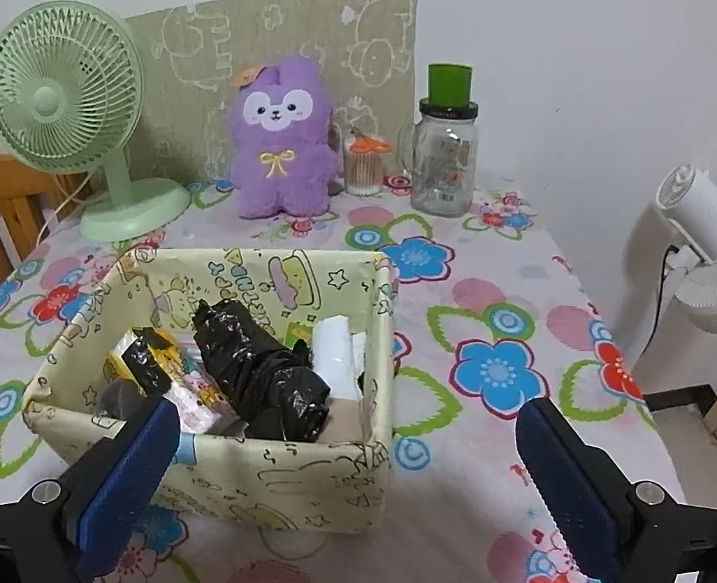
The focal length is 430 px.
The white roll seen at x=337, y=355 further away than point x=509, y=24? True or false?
false
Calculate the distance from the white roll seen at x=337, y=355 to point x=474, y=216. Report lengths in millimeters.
~348 millimeters
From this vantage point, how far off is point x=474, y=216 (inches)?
~21.1 inches
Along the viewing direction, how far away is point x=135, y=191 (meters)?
~0.572 meters
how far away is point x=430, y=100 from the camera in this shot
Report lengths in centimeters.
~46.8 centimeters
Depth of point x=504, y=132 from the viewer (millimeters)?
~607 millimeters
